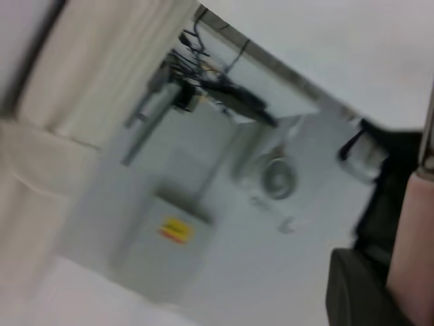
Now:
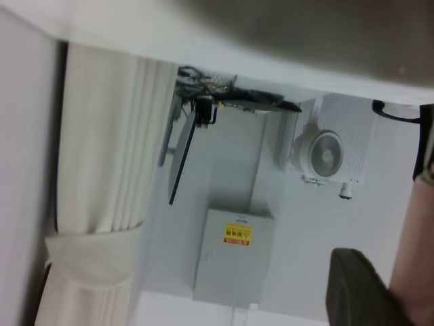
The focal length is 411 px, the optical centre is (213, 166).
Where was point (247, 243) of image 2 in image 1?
[181, 241]
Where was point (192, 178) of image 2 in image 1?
[150, 161]
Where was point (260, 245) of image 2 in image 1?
[192, 248]
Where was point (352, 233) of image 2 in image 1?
[279, 265]
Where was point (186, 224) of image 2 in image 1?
[127, 203]
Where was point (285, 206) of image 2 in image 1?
[228, 219]
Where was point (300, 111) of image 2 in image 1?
[275, 126]
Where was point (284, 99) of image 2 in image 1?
[266, 109]
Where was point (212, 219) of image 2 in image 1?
[156, 207]
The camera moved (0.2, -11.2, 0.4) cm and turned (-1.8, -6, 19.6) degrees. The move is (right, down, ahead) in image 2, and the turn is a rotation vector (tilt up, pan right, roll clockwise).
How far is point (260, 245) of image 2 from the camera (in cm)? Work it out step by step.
In image 1: (192, 248)
Lens distortion: small
Without the rotation = (192, 248) rotated by (1.8, 6, -19.6) degrees = (261, 230)
Disparity in y = 230 - 245 = -15 px
Pixels from centre = 230 - 166 = 64 px
Depth = (focal length × move down - pixels from centre × move ahead) / disparity = (411 × (-11.2) - 64 × 0.4) / (-15) = (-4603.2 - 25.6) / (-15) = -4628.8 / (-15) = 308.6 cm
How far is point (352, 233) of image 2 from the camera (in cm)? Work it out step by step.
In image 1: (279, 265)
Lens distortion: small
Without the rotation = (279, 265) rotated by (1.8, 6, -19.6) degrees = (351, 218)
Disparity in y = 218 - 233 = -15 px
Pixels from centre = 218 - 166 = 52 px
Depth = (focal length × move down - pixels from centre × move ahead) / disparity = (411 × (-11.2) - 52 × 0.4) / (-15) = (-4603.2 - 20.8) / (-15) = -4624 / (-15) = 308.3 cm
